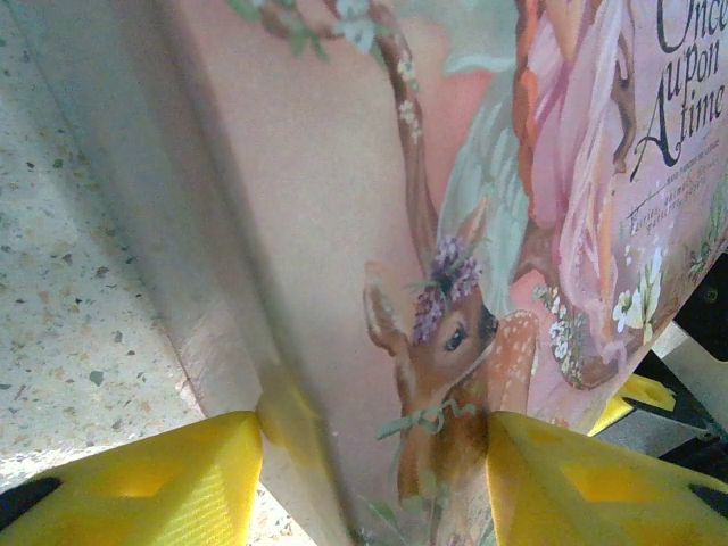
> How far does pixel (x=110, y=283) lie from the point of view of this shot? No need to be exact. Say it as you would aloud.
eleven centimetres
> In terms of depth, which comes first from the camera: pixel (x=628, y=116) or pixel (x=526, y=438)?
pixel (x=526, y=438)
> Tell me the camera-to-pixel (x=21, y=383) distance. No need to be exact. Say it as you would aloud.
eleven centimetres
